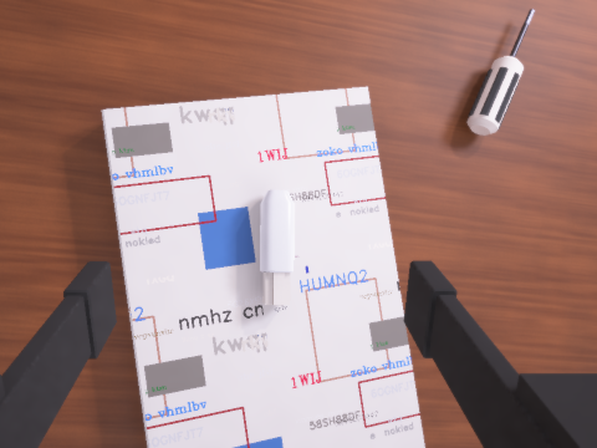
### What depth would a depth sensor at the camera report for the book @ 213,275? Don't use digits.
Twenty-two centimetres.

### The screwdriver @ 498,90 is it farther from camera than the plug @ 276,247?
Yes.

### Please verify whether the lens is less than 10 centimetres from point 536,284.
No.

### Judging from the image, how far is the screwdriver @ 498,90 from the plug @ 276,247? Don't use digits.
Sixteen centimetres.

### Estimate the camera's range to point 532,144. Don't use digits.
Thirty centimetres.

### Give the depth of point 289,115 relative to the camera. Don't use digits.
Twenty-four centimetres.

